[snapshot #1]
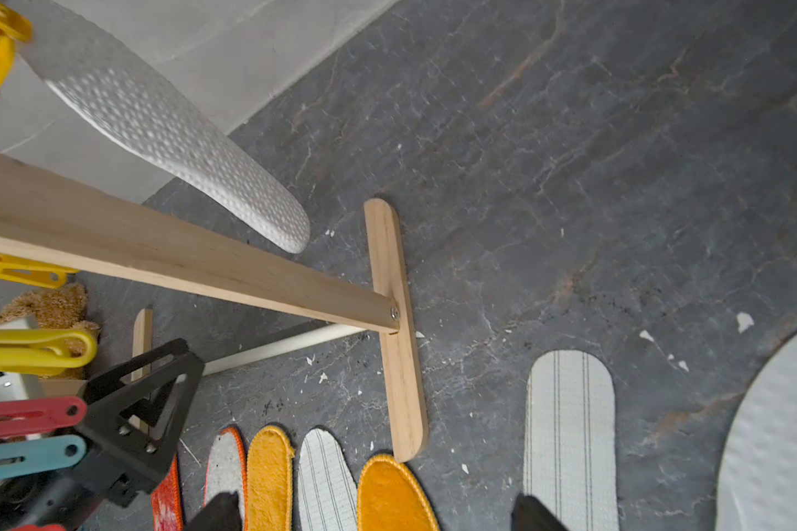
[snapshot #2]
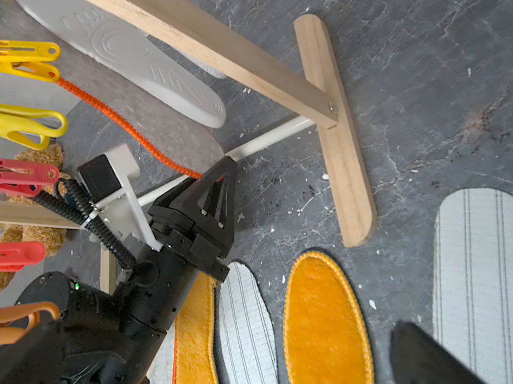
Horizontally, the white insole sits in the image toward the left.
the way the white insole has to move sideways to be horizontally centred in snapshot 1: right.
